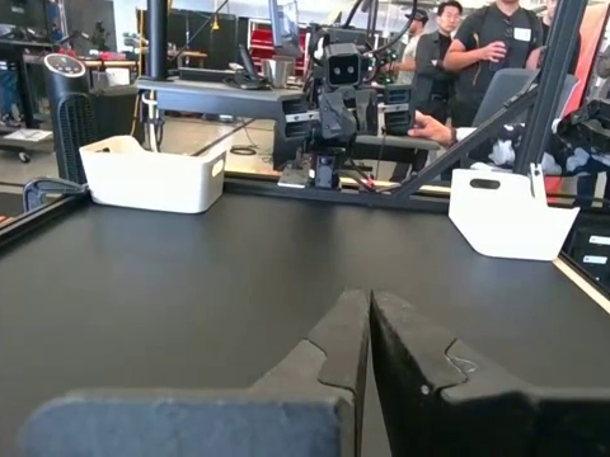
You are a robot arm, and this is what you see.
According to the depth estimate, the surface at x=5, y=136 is 155.9in from the camera.
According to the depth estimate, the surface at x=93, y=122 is 61.3in from the camera.
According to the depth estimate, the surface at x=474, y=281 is 19.9in from the camera.
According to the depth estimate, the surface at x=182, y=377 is 13.0in from the camera.
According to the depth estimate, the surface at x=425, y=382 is 2.3in from the camera.
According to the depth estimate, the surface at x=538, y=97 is 26.7in from the camera.
